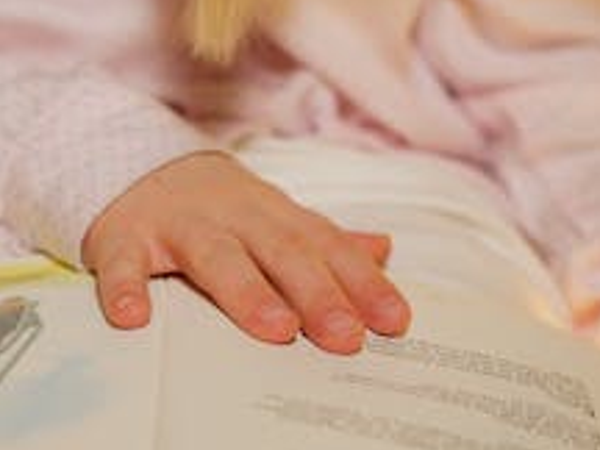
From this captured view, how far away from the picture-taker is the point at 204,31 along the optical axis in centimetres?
74

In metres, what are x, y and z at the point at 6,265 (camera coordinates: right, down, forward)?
(-0.09, 0.01, 0.66)

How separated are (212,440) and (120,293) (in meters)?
0.10

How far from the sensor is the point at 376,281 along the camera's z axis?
0.62 metres

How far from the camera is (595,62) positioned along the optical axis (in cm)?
87

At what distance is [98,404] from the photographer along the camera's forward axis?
21.5 inches

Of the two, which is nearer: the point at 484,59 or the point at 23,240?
the point at 23,240

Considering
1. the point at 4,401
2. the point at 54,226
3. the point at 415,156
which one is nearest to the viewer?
the point at 4,401

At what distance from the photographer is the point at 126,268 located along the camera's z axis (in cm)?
62

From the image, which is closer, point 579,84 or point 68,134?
point 68,134

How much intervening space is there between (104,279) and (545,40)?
308 millimetres

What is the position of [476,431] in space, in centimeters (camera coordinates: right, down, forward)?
(5, 5, 56)

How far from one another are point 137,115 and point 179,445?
0.23 m

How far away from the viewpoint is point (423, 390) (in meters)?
0.58

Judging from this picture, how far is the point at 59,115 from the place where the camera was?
2.40 ft

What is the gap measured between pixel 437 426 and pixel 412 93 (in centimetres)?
31

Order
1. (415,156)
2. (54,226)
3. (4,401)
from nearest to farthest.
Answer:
1. (4,401)
2. (54,226)
3. (415,156)

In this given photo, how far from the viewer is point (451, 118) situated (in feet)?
2.83

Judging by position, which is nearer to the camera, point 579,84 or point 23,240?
point 23,240

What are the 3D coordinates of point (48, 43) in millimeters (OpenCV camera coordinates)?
(-99, -71, 817)

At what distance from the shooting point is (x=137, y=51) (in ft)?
2.70

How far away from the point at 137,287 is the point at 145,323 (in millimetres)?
17

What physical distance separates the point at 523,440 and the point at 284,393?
0.21ft
